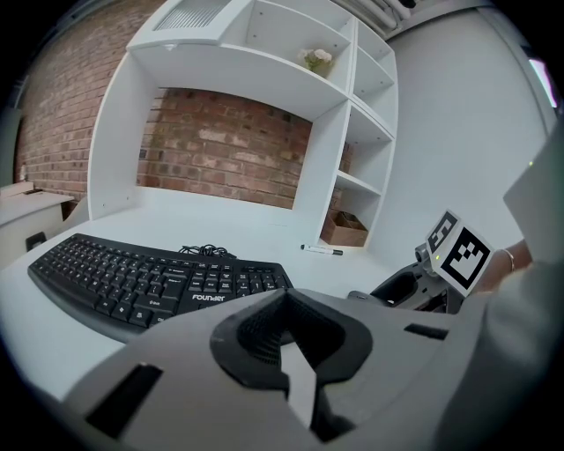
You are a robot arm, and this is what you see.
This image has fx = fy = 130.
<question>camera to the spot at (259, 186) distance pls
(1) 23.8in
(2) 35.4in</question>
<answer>1</answer>
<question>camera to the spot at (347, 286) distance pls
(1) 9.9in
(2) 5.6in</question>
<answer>1</answer>
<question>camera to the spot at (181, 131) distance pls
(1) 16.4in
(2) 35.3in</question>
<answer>1</answer>
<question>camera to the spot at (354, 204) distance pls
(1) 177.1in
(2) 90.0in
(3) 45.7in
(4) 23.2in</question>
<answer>4</answer>
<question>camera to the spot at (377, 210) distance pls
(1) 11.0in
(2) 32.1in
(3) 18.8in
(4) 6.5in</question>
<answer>3</answer>
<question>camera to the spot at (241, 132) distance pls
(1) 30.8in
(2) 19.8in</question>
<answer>2</answer>
